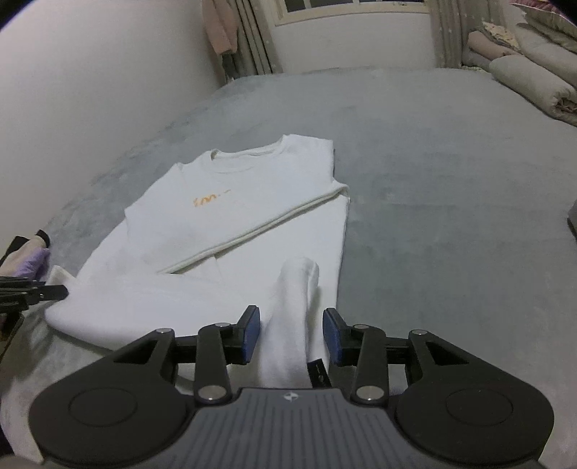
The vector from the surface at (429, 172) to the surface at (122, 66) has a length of seventy-five inches.
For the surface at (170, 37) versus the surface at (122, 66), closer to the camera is the surface at (122, 66).
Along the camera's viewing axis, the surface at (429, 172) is eleven inches out.
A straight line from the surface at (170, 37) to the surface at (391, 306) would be ninety-five inches long.
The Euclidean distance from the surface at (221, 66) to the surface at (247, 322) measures one hundred eight inches.
